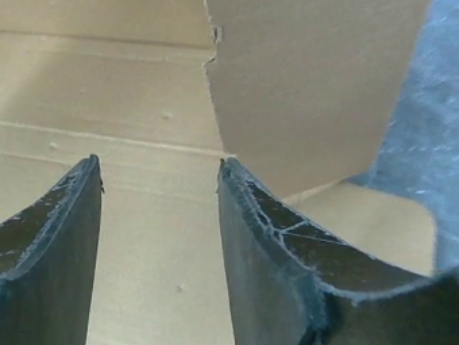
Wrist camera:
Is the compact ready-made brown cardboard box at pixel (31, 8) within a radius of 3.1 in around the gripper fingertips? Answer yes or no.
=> No.
